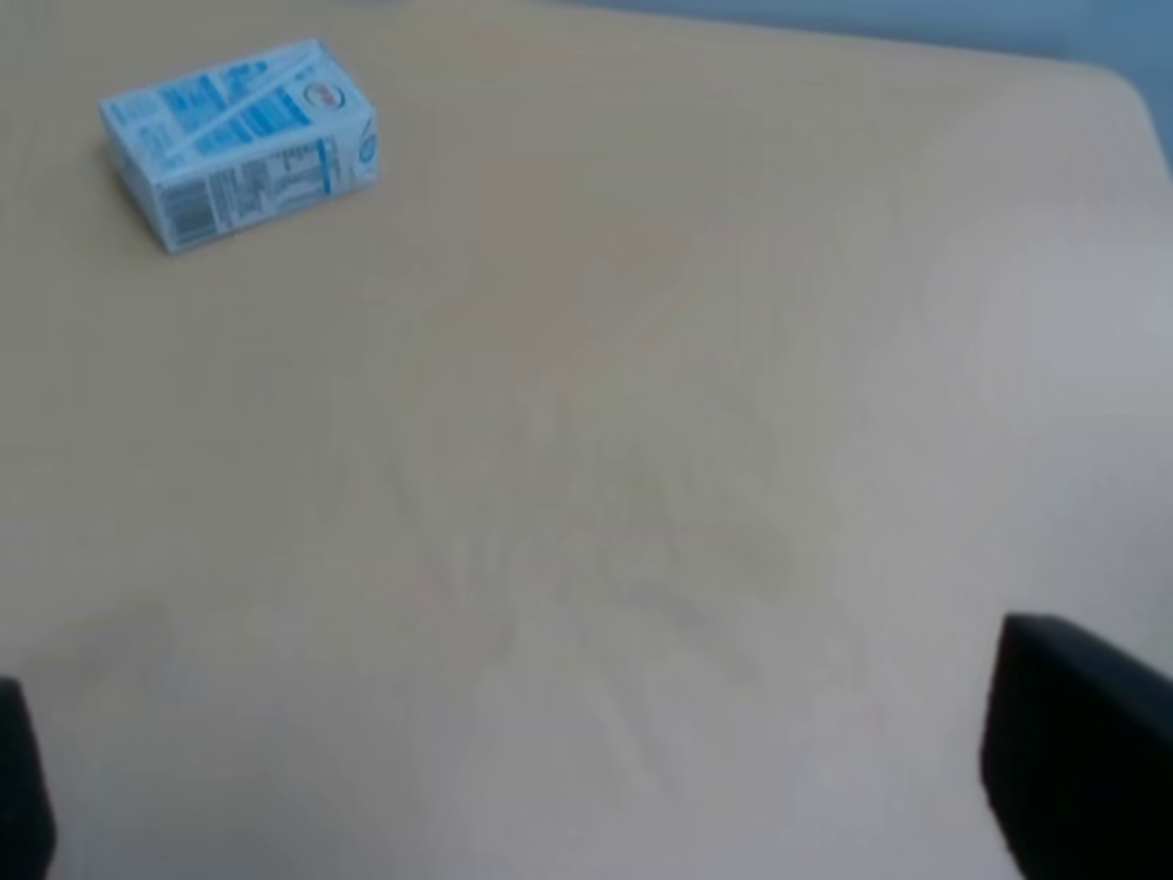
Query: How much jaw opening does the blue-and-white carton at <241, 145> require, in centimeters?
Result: 6.8 cm
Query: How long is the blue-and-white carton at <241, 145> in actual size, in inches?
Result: 4.4 in
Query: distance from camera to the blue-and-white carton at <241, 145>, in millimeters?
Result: 479 mm
